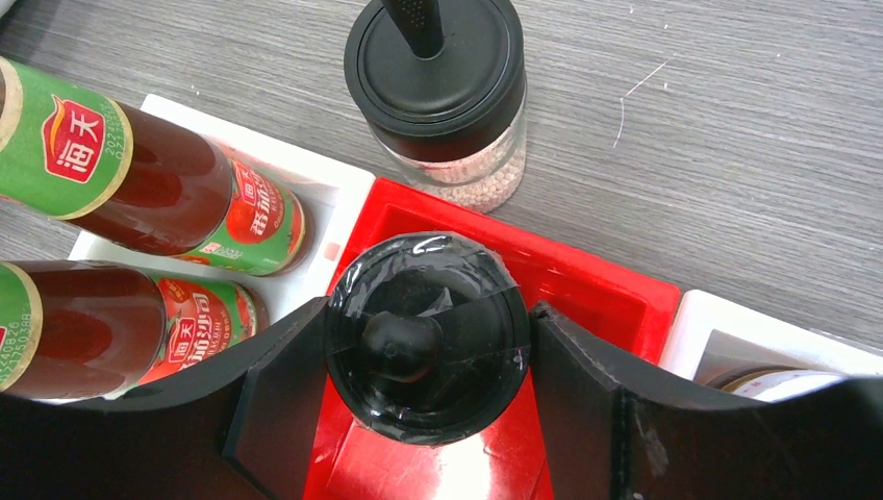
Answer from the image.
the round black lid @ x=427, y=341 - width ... 6 cm
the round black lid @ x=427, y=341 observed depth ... 12 cm
